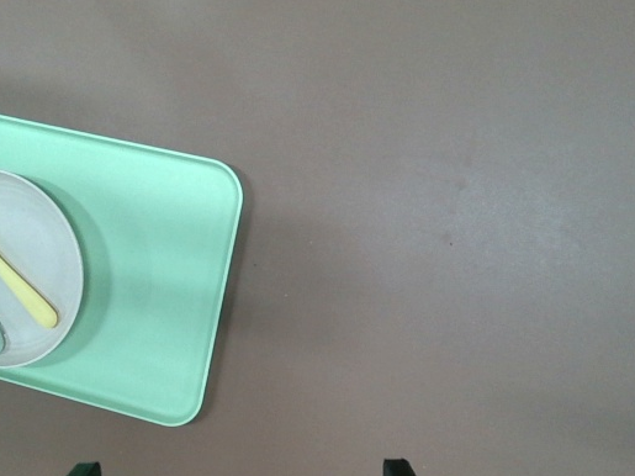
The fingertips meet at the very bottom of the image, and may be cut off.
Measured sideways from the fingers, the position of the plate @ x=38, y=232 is 22.3 cm to the left.
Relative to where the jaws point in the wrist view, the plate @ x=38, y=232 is 8.6 cm up.
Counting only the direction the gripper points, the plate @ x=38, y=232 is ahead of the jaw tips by 32.6 cm.
